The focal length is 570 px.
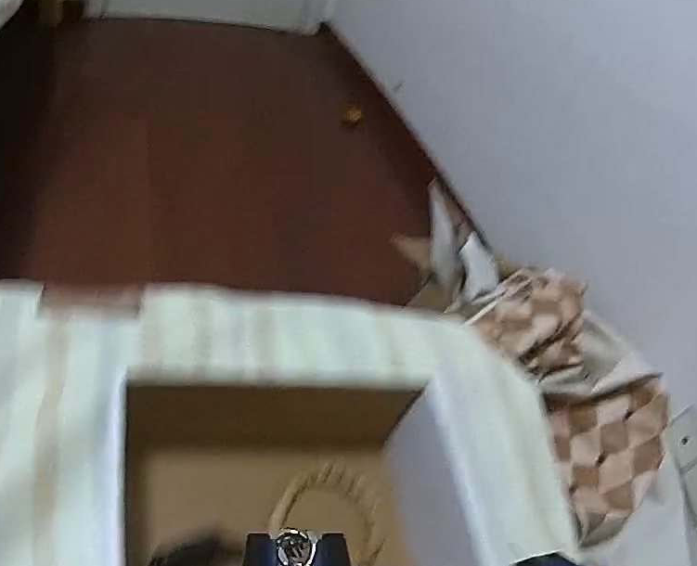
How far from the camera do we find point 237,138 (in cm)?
147.0

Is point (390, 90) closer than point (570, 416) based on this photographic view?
No

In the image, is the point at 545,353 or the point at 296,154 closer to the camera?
the point at 545,353

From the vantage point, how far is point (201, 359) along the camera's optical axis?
367 mm

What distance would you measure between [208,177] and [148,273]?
0.36 m

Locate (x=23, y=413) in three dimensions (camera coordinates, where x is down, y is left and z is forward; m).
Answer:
(0.070, 0.191, 0.290)

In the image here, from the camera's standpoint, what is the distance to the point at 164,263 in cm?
106.0

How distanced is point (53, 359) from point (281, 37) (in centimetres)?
211.8

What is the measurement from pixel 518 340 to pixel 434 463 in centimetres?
45.8

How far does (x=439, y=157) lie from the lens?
1527mm

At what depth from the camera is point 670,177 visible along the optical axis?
0.84 meters

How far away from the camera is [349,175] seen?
59.12 inches

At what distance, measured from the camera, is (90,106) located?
1401 millimetres

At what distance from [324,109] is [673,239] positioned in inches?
46.67

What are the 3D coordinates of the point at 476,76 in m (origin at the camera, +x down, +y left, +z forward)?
(-0.529, -0.325, 1.352)

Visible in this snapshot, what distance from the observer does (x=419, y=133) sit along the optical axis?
161.7 cm

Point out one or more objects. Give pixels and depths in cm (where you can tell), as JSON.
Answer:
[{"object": "beaded bracelet", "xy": [328, 504]}, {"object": "cardboard box", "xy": [459, 484], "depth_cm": 28.9}]

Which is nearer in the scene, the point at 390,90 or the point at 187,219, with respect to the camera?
the point at 187,219
